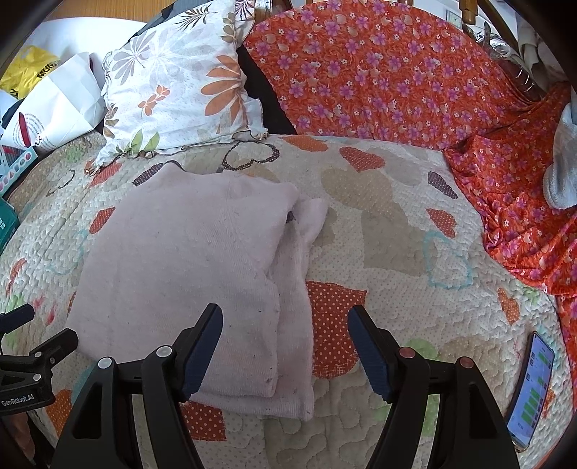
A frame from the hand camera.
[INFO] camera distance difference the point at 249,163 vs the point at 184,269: 19.2 centimetres
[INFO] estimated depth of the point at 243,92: 39.2 centimetres
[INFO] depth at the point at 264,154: 37.0 centimetres
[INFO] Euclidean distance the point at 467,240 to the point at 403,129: 33.3 centimetres
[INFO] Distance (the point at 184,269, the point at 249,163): 24.9 centimetres
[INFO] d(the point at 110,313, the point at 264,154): 33.9 centimetres
